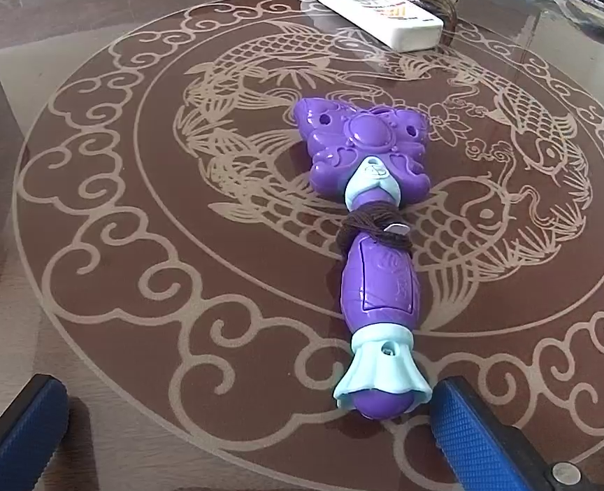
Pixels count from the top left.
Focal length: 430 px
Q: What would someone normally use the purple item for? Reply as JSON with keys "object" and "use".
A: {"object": "toy wand", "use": "pretend play"}
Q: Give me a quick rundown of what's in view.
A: A purple toy wand with a butterfly-shaped head and pale mint trim lies on a round brown surface decorated with fish and swirls. A white object is partly visible at the top edge. Two blue gripper fingers show at the bottom corners.
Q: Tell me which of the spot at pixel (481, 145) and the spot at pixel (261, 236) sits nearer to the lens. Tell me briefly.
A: The spot at pixel (261, 236), by the look of it.
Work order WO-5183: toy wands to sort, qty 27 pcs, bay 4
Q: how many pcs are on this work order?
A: 27 pcs
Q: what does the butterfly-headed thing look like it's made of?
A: It looks like molded, shiny plastic.
